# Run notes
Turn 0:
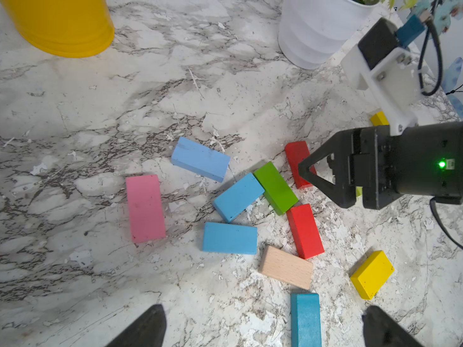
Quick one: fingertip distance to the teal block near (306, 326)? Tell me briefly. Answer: About 165 millimetres.
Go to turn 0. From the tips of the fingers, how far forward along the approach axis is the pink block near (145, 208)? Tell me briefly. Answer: Roughly 115 millimetres.
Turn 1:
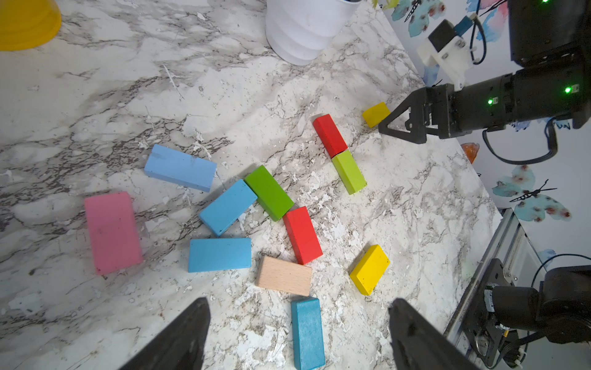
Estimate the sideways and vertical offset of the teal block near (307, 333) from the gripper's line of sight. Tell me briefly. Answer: Just 9 millimetres to the right and 139 millimetres down.
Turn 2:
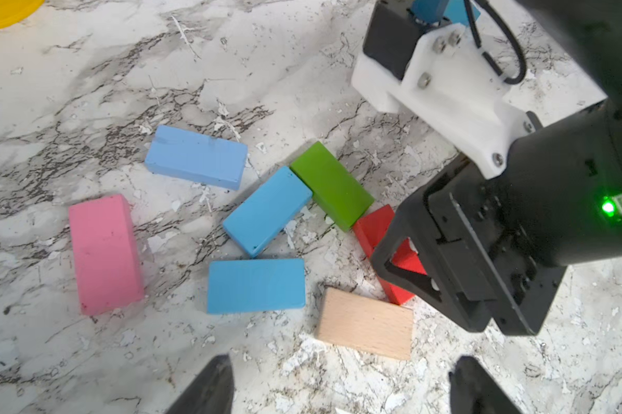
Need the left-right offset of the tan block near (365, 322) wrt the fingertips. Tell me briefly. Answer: Estimate: 16 millimetres to the right.
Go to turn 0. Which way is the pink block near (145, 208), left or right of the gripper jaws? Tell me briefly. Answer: Easy: left.
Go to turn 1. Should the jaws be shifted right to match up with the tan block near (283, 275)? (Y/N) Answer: N
